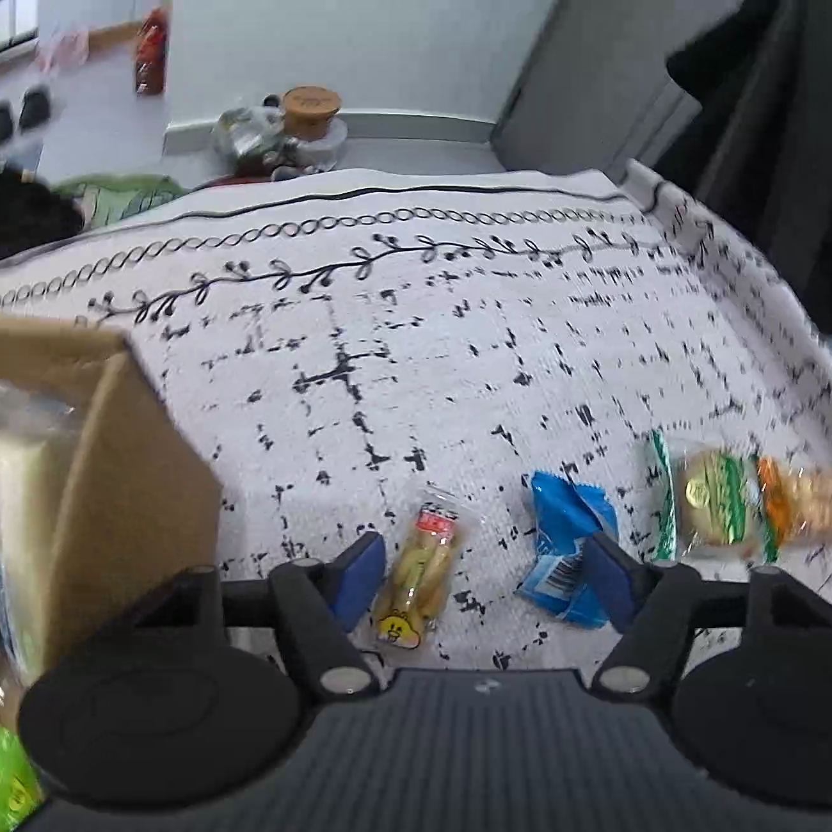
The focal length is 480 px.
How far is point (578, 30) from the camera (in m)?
0.843
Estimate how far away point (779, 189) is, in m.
0.273
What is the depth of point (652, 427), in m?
0.230
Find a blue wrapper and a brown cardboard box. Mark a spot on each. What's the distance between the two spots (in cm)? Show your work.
Blue wrapper: at (570, 509), depth ≈ 17.5 cm
Brown cardboard box: at (139, 507), depth ≈ 8.2 cm
Gap across the image ≈ 10.7 cm
Depth gap = 17.5 - 8.2 = 9.3 cm
Straight-line distance = √(gap across the image² + depth gap²) = √(10.7² + 9.3²) = 14.2 cm
